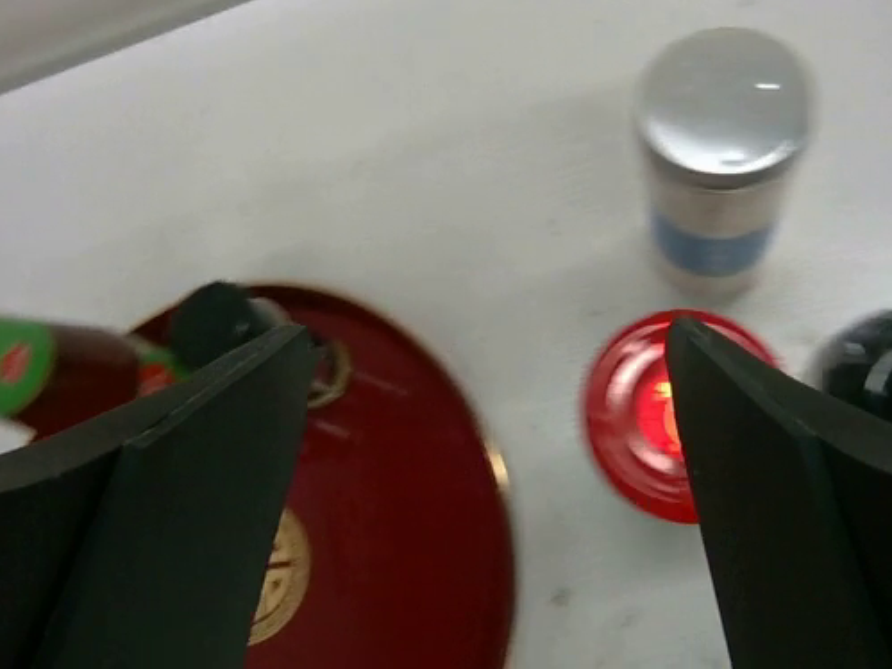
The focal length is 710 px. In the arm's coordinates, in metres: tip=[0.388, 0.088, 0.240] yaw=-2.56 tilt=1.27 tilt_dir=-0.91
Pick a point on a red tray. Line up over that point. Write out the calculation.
Red tray: at (390, 571)
Where the gripper would land: (610, 450)
Error right in the picture ≈ -0.113 m
Error up in the picture ≈ -0.055 m
Picture right, in the arm's axes = (cos(yaw), sin(yaw)) = (cos(-2.56), sin(-2.56)) = (-0.836, -0.549)
Picture up, in the arm's axes = (-sin(yaw), cos(yaw)) = (0.549, -0.836)
Move = error right × picture right + error up × picture up = -0.113 × (-0.836, -0.549) + (-0.055) × (0.549, -0.836) = (0.064, 0.108) m
Goal = tip + move = (0.388, 0.088) + (0.064, 0.108) = (0.452, 0.196) m
Distance to move = √(0.064² + 0.108²) = 0.126 m
Already lined up (within 0.02 m)? 0.126 ≥ 0.02, so no
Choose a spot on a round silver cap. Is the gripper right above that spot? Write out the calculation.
Round silver cap: at (724, 101)
Where the gripper would land: (610, 450)
Error right in the picture ≈ 0.063 m
Error up in the picture ≈ 0.095 m
Picture right, in the arm's axes = (cos(yaw), sin(yaw)) = (cos(-2.56), sin(-2.56)) = (-0.836, -0.549)
Picture up, in the arm's axes = (-sin(yaw), cos(yaw)) = (0.549, -0.836)
Move = error right × picture right + error up × picture up = 0.063 × (-0.836, -0.549) + 0.095 × (0.549, -0.836) = (-0.001, -0.114) m
Goal = tip + move = (0.388, 0.088) + (-0.001, -0.114) = (0.387, -0.026) m
Distance to move = √((-0.001)² + (-0.114)²) = 0.114 m
Lined up (within 0.02 m)? 0.114 ≥ 0.02, so no
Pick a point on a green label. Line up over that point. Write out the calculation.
Green label: at (9, 364)
Where the gripper would land: (610, 450)
Error right in the picture ≈ -0.211 m
Error up in the picture ≈ 0.023 m
Picture right, in the arm's axes = (cos(yaw), sin(yaw)) = (cos(-2.56), sin(-2.56)) = (-0.836, -0.549)
Picture up, in the arm's axes = (-sin(yaw), cos(yaw)) = (0.549, -0.836)
Move = error right × picture right + error up × picture up = -0.211 × (-0.836, -0.549) + 0.023 × (0.549, -0.836) = (0.189, 0.097) m
Goal = tip + move = (0.388, 0.088) + (0.189, 0.097) = (0.577, 0.185) m
Distance to move = √(0.189² + 0.097²) = 0.212 m
Already lined up (within 0.02 m)? 0.212 ≥ 0.02, so no
